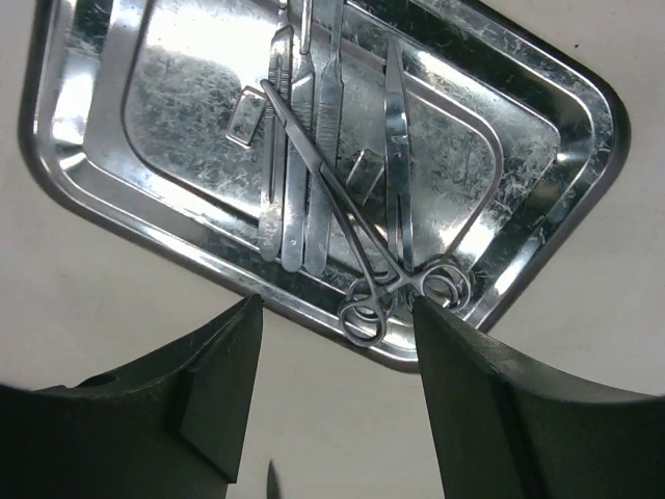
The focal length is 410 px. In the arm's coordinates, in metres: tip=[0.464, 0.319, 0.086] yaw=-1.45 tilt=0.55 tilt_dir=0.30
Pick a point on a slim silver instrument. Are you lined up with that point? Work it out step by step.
Slim silver instrument: at (330, 96)
Where the gripper would land: (350, 252)
Gap right in the picture ≈ -0.009 m
Gap up in the picture ≈ 0.074 m
Picture right, in the arm's axes = (cos(yaw), sin(yaw)) = (cos(-1.45), sin(-1.45)) = (0.121, -0.993)
Picture up, in the arm's axes = (-sin(yaw), cos(yaw)) = (0.993, 0.121)
Move = gap right × picture right + gap up × picture up = -0.009 × (0.121, -0.993) + 0.074 × (0.993, 0.121) = (0.072, 0.018) m
Target = tip + move = (0.464, 0.319) + (0.072, 0.018) = (0.536, 0.337) m
Distance to move = √(0.072² + 0.018²) = 0.074 m
Lined up (within 0.02 m)? 0.074 ≥ 0.02, so no
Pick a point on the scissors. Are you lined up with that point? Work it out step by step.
Scissors: at (370, 301)
Where the gripper would land: (350, 252)
Gap right in the picture ≈ 0.011 m
Gap up in the picture ≈ -0.027 m
Picture right, in the arm's axes = (cos(yaw), sin(yaw)) = (cos(-1.45), sin(-1.45)) = (0.121, -0.993)
Picture up, in the arm's axes = (-sin(yaw), cos(yaw)) = (0.993, 0.121)
Move = gap right × picture right + gap up × picture up = 0.011 × (0.121, -0.993) + (-0.027) × (0.993, 0.121) = (-0.025, -0.014) m
Target = tip + move = (0.464, 0.319) + (-0.025, -0.014) = (0.439, 0.305) m
Distance to move = √((-0.025)² + (-0.014)²) = 0.029 m
Lined up (within 0.02 m)? 0.029 ≥ 0.02, so no
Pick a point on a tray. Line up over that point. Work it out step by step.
Tray: at (137, 82)
Where the gripper would land: (350, 252)
Gap right in the picture ≈ -0.097 m
Gap up in the picture ≈ 0.080 m
Picture right, in the arm's axes = (cos(yaw), sin(yaw)) = (cos(-1.45), sin(-1.45)) = (0.121, -0.993)
Picture up, in the arm's axes = (-sin(yaw), cos(yaw)) = (0.993, 0.121)
Move = gap right × picture right + gap up × picture up = -0.097 × (0.121, -0.993) + 0.080 × (0.993, 0.121) = (0.068, 0.106) m
Target = tip + move = (0.464, 0.319) + (0.068, 0.106) = (0.532, 0.425) m
Distance to move = √(0.068² + 0.106²) = 0.126 m
Lined up before the move (within 0.02 m)? 0.126 ≥ 0.02, so no
